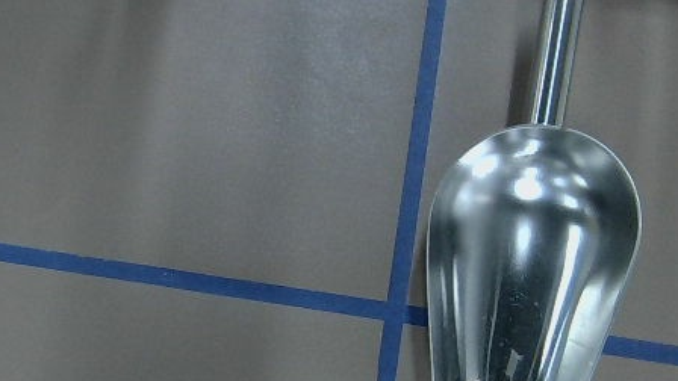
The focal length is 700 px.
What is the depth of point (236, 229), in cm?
37.8
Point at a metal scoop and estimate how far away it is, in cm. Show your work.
Position in the image: (531, 278)
Edge pixels: (462, 155), (640, 217)
Size in pixels = sqrt((640 - 462)**2 + (217 - 155)**2) = 188 px
Physical size ~ 8.7 cm
Depth = focal length * physical size / size in pixels = 700 * 8.7 / 188 = 32.4 cm
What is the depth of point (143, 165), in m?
0.386
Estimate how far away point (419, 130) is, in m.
0.380
